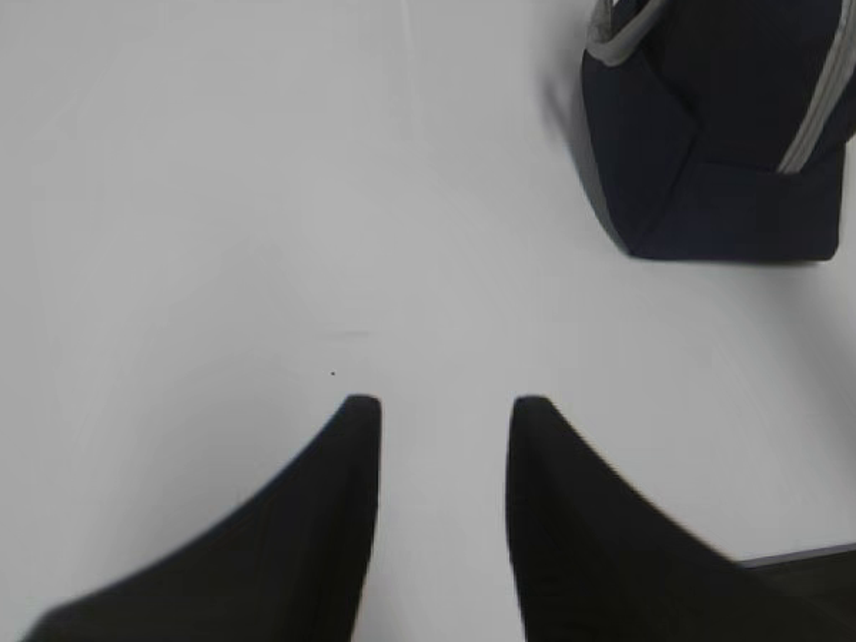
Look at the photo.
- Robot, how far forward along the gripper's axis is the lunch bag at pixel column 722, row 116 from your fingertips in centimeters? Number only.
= 30.5
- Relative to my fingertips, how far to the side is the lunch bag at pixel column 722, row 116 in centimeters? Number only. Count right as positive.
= 15.7
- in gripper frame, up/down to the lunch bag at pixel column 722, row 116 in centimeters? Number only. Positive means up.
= 1.4
